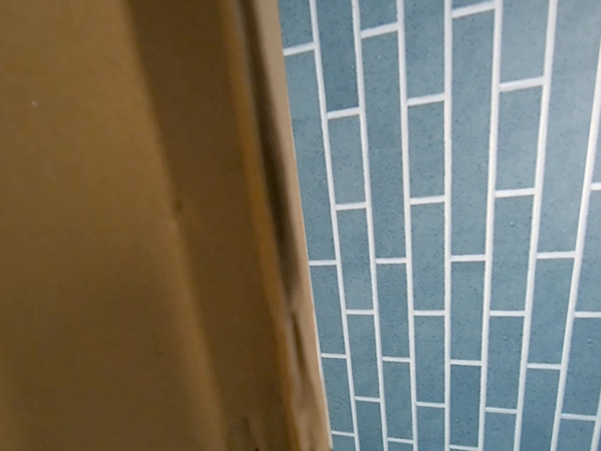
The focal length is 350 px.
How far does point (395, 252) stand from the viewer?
0.398m

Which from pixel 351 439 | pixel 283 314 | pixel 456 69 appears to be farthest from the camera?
pixel 351 439

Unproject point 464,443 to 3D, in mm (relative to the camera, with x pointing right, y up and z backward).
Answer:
(218, -271, -430)

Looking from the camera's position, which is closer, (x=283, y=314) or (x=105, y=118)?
(x=283, y=314)

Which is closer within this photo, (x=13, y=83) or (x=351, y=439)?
(x=13, y=83)

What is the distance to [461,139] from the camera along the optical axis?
353 mm

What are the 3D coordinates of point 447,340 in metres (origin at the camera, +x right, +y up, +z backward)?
(0.178, -0.130, -0.404)

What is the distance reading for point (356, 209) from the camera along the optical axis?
401 millimetres

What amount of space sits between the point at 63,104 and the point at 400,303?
1.273 ft

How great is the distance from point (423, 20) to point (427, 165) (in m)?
0.123

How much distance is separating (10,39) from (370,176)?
0.336 meters

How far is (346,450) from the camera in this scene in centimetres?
48.9

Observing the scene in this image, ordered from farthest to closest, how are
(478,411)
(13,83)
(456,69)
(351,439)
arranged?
(351,439) → (478,411) → (456,69) → (13,83)

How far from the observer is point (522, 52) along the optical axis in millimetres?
324

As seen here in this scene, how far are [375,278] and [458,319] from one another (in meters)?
0.105

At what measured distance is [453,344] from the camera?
402 millimetres

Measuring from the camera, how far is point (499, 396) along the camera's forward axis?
401 mm

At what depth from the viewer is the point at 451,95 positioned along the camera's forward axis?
0.348 metres

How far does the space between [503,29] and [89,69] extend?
35.6 cm

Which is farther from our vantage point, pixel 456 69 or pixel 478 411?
pixel 478 411

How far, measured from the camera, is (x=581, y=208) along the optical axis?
13.14 inches

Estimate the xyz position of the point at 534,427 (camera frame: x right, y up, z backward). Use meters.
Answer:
(0.288, -0.231, -0.396)

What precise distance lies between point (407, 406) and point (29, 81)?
48.5 cm
